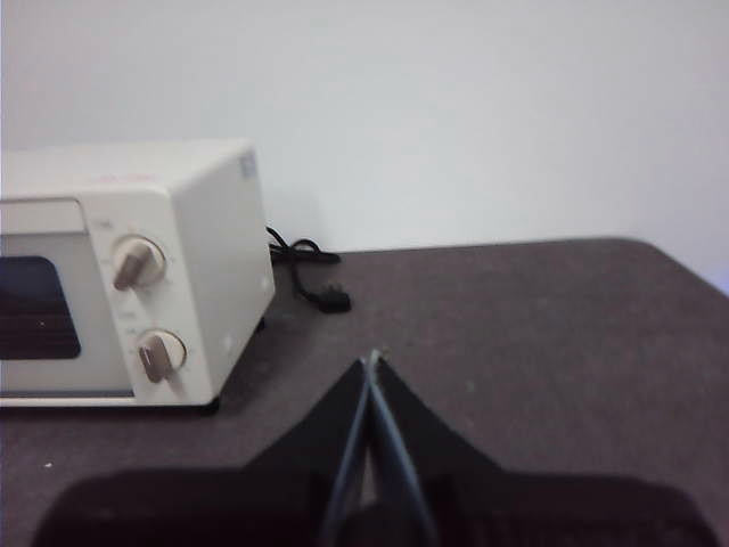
Depth of the point at 48,398 from the viewer in inches? Leave out the unit. 16.5
What's the distance to the point at 273,447 from the camera position in inches? Leave out the unit. 3.4
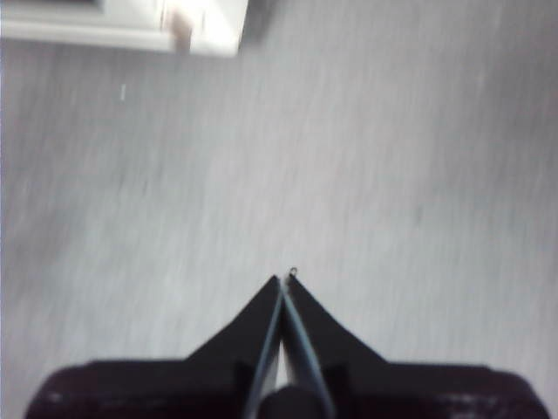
Depth of the point at 509,281 from the viewer in inches? Leave out the unit. 12.2
What's the distance to the point at 434,124 from the camera position in inches? Leave out the unit. 13.1
